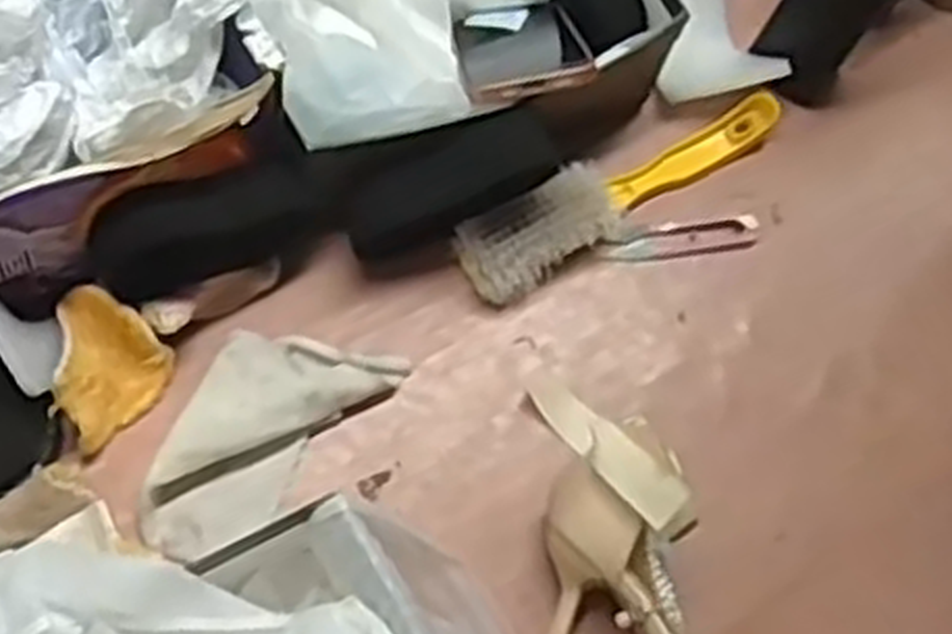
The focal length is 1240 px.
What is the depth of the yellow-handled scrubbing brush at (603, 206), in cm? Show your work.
Edges: (454, 248), (780, 119)
True size parallel to the image plane ~ 21.8 cm
Size in the image = sqrt((780 - 454)**2 + (248 - 119)**2) = 351 px
Distance from the camera = focal length * true size / size in the image = 1240 * 21.8 / 351 = 77.0 cm
